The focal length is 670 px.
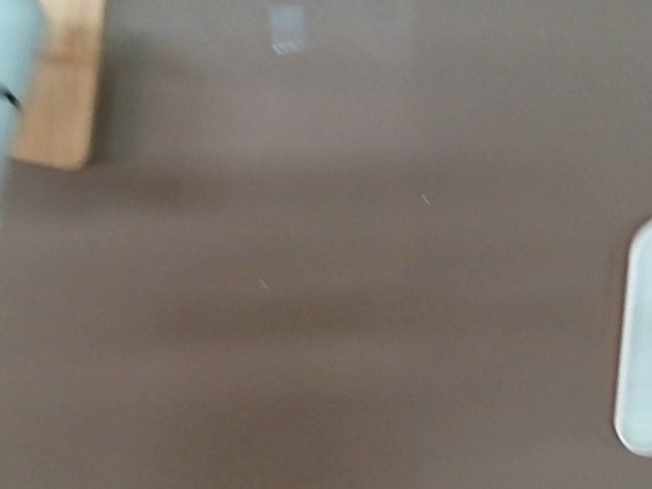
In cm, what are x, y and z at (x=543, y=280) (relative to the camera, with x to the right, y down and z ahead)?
(17.7, 3.0, 54.3)

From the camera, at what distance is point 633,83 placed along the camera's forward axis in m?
0.510

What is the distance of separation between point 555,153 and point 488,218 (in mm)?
70

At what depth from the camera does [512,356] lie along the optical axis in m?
0.558

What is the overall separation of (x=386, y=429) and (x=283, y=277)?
164mm

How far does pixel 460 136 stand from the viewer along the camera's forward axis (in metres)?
0.509

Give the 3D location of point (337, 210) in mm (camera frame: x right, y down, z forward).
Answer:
(8, -26, 514)

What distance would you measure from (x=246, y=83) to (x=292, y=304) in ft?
0.566

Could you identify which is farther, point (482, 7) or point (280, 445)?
point (280, 445)

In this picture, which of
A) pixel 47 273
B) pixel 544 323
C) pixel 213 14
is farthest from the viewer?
pixel 544 323

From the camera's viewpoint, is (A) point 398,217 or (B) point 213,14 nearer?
(B) point 213,14

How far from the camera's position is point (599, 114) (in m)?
0.514

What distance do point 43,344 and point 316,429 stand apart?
234mm

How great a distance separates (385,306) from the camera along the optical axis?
53.7cm

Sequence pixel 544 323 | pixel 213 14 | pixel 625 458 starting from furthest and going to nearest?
pixel 625 458, pixel 544 323, pixel 213 14

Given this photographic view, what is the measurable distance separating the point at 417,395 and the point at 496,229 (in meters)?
0.154

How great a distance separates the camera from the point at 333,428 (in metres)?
0.560

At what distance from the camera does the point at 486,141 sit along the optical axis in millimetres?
511

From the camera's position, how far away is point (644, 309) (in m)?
0.555

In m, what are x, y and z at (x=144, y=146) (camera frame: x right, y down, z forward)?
(-0.133, -0.071, 0.490)

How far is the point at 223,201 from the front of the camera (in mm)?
505

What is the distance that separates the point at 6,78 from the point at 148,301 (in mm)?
317

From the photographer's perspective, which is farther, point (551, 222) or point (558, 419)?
point (558, 419)
